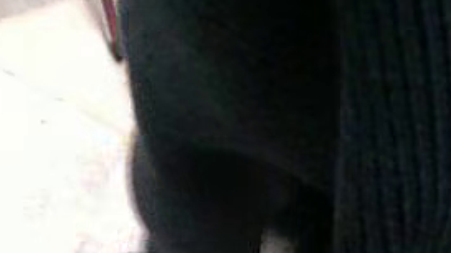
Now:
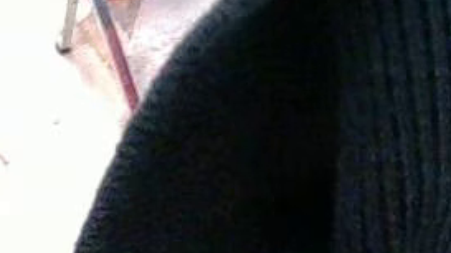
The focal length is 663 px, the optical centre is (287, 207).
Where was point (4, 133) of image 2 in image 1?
out of view
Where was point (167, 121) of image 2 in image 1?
on the gripper
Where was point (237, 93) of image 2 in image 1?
on the gripper
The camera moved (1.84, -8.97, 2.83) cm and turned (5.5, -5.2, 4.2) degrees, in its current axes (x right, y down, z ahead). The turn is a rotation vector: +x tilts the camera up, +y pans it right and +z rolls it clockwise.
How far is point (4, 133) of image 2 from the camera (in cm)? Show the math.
In image 1: out of view, so can't triangulate
Depth by eye: about 103.8 cm
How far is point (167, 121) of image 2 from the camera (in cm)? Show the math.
In image 1: it moves with the camera, so can't triangulate
Depth by eye: about 6.3 cm
